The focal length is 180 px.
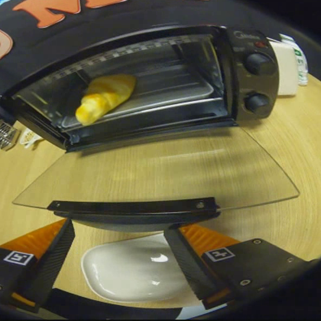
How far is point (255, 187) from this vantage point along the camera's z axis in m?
0.208

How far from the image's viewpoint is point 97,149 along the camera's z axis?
1.012 feet

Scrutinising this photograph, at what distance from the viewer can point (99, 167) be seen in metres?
0.290

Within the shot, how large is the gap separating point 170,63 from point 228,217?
298 millimetres

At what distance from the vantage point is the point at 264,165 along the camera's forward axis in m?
0.217

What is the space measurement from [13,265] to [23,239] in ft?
0.131

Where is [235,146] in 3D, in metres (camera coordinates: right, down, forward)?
(0.110, -0.023, 0.241)

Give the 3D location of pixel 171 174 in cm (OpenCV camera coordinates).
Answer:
(1.5, 2.3, 24.9)

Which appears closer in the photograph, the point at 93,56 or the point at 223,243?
the point at 223,243

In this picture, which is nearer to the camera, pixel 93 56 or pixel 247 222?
pixel 93 56

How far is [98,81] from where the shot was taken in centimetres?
24.2

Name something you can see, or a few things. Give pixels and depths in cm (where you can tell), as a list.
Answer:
- small wire rack [1, 133]
- bread roll [104, 97]: 22.2 cm
- white dish [129, 273]: 17.9 cm
- glass door [156, 170]
- toaster oven [145, 83]: 26.7 cm

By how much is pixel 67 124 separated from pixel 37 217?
0.740 ft

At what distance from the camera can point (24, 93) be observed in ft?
0.594

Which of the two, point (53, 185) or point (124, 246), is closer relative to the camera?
point (124, 246)

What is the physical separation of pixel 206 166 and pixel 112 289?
0.756 ft

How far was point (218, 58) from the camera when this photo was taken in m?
0.145

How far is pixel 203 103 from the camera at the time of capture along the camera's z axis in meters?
0.220
